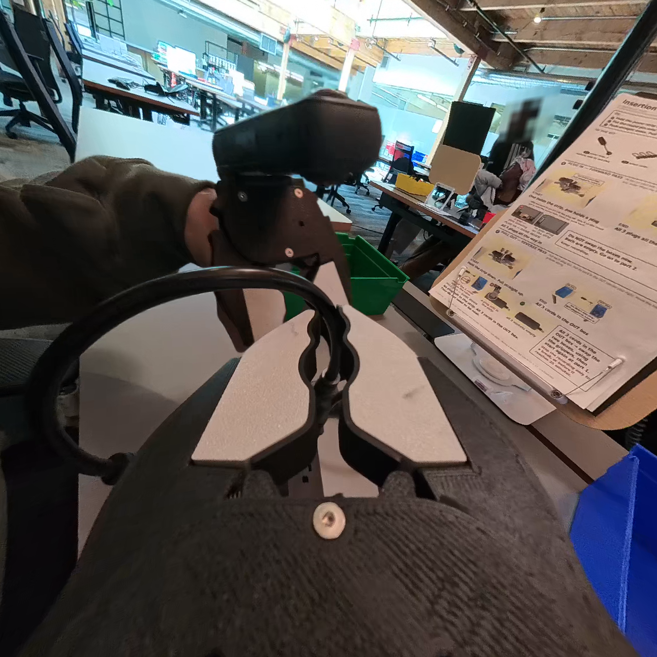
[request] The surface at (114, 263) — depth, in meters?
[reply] About 0.226 m
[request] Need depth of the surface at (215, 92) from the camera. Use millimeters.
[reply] About 4520 mm
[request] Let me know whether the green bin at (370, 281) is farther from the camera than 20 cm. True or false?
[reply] True
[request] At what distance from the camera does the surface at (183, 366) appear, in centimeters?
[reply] About 37.4 cm
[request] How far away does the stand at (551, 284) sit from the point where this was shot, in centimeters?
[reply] About 43.2 cm
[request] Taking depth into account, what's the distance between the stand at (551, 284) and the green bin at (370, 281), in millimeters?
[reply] About 286 mm
